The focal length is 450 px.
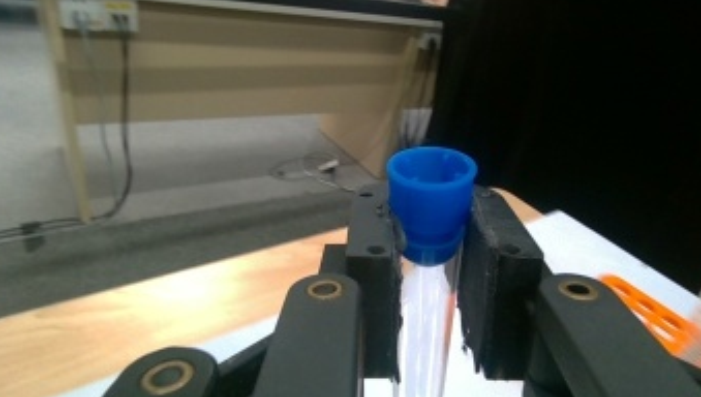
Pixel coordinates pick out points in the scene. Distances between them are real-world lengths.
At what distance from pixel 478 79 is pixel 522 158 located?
0.920 ft

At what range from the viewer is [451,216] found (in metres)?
0.092

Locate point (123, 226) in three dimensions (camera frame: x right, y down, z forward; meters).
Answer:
(-0.726, 0.091, 1.480)

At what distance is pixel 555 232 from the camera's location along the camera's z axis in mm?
548

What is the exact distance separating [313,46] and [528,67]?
2.327ft

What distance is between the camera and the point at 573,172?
1.222 m

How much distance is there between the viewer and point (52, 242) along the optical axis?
4.494ft

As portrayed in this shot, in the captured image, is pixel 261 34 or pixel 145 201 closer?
pixel 261 34

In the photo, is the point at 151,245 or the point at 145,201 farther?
the point at 145,201

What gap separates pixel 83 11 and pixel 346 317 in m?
1.375

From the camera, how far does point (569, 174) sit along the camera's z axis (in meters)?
1.232

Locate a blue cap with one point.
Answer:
(433,201)

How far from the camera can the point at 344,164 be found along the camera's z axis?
2.107 m

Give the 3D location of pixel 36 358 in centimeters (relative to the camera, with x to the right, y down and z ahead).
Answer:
(-21.9, 11.3, 32.2)

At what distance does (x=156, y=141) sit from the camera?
2.006 metres

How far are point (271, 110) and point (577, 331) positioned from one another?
1631 millimetres

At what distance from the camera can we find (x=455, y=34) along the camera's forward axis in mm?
1373

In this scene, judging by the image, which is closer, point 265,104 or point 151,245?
point 151,245
